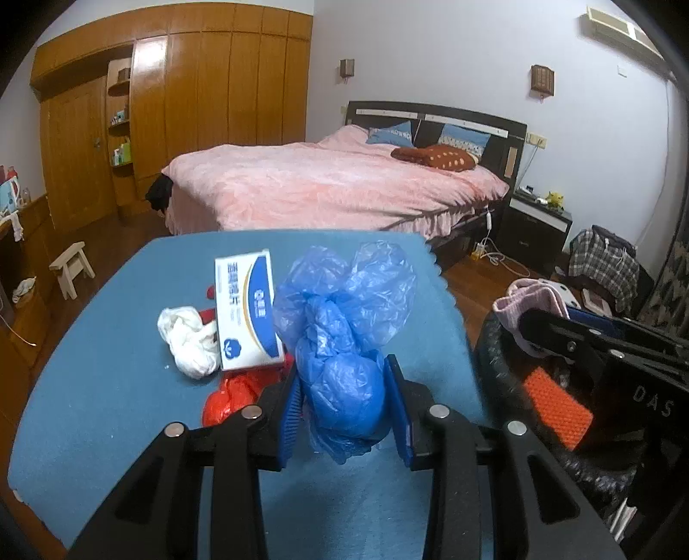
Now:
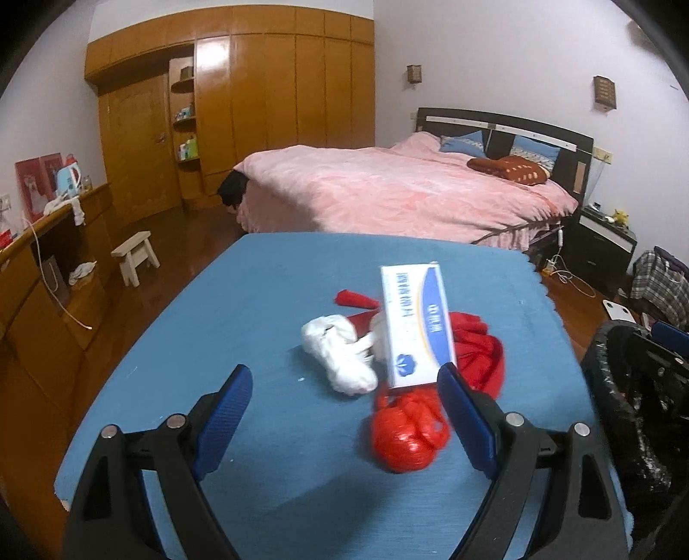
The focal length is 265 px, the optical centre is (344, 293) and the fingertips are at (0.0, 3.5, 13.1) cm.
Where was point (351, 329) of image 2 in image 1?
[195, 318]
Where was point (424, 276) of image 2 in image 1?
[252, 265]
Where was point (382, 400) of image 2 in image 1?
[224, 384]
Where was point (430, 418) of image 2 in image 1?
[246, 396]
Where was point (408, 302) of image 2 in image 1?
[235, 290]
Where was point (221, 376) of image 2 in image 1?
[113, 368]
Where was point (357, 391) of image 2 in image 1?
[195, 374]
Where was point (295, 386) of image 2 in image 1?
[163, 373]
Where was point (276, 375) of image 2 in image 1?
[150, 364]
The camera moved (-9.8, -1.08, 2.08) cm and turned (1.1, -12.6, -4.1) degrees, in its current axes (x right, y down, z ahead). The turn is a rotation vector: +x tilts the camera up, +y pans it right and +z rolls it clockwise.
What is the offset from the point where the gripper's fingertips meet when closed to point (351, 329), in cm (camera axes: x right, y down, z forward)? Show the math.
Match in image 1: (195, 318)
Lens distortion: too large to triangulate
Estimated depth ≈ 22.8 cm
Right of the camera = (x − centre x) × depth ÷ focal length = (351 − 344) × 22.8 ÷ 265 = 0.6 cm
Down from the camera = (y − centre y) × depth ÷ focal length = (329 − 293) × 22.8 ÷ 265 = 3.1 cm
From the fingertips = (right, down, depth) − fingertips = (0.6, 3.1, 22.8) − (0.0, 3.5, 13.1) = (0.6, -0.4, 9.7) cm
Is that point where the fingertips would close? no
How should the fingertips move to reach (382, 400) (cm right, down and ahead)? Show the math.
Match in image 1: (224, 384)
Lens distortion: too large to triangulate
Estimated depth ≈ 20.9 cm
Right of the camera ≈ 3.2 cm
Down from the camera ≈ 9.0 cm
From the fingertips = (right, down, depth) − fingertips = (3.2, 9.0, 20.9) − (0.0, 3.5, 13.1) = (3.2, 5.5, 7.8) cm
Is that point where the fingertips would close? no
